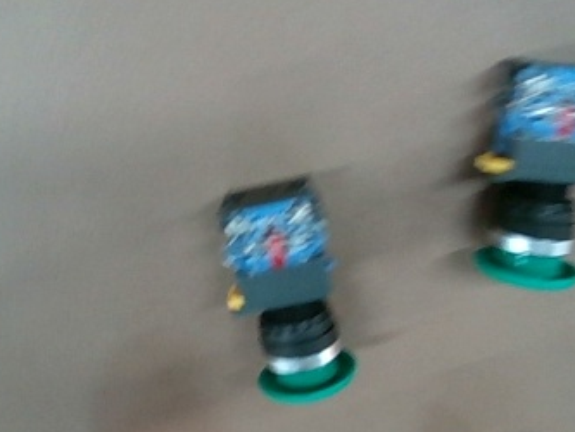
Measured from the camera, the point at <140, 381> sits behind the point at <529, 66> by 5.6 centimeters.
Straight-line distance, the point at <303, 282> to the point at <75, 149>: 9.8 centimeters.
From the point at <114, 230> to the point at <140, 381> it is 6.7 centimeters.
